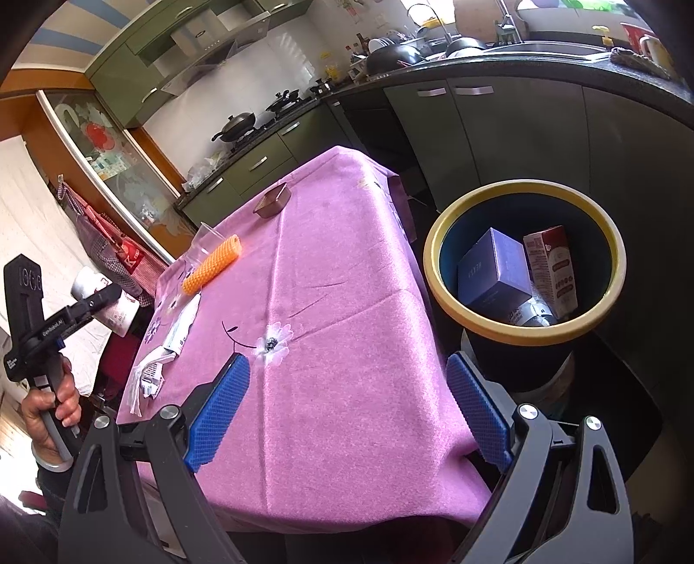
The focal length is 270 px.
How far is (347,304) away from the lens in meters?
0.23

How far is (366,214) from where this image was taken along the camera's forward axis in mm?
313

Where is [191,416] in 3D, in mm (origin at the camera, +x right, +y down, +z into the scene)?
(-49, 42, 69)

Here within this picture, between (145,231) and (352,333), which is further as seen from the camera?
(145,231)

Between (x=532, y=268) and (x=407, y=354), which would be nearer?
(x=407, y=354)

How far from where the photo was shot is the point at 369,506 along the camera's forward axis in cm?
11.6

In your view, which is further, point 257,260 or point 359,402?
point 257,260

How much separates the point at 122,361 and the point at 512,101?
2.25 metres

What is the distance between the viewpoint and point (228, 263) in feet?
1.45

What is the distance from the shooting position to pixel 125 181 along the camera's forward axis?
1.13m

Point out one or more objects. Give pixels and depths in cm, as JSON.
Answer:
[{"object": "bin", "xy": [525, 260], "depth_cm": 25.9}, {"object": "crumpled white paper", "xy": [148, 378], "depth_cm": 28.9}, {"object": "blue box", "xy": [495, 269], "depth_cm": 24.3}, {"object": "red carton", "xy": [553, 269], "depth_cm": 25.8}]

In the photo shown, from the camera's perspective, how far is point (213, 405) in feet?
0.26

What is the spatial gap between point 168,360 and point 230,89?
2.28 meters

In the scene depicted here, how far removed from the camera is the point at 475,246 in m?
0.30

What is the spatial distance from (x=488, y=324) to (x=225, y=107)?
2.41 m

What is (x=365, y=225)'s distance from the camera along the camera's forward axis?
0.30 metres

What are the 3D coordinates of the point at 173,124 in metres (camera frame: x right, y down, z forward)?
(-1.445, -1.376, 1.619)

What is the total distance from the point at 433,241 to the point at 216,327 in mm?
295
